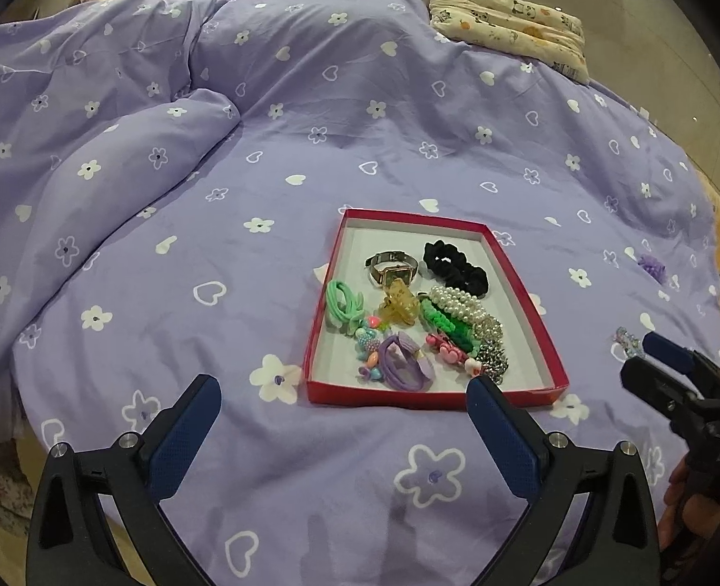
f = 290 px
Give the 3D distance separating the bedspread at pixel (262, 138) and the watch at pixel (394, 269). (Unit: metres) 0.500 metres
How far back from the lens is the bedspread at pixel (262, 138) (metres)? 0.582 metres
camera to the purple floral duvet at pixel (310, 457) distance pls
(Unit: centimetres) 16.6 centimetres
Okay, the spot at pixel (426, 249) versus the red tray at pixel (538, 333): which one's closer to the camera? The red tray at pixel (538, 333)
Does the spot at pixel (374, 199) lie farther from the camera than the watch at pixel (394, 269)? Yes
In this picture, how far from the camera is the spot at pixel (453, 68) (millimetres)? 485 millimetres
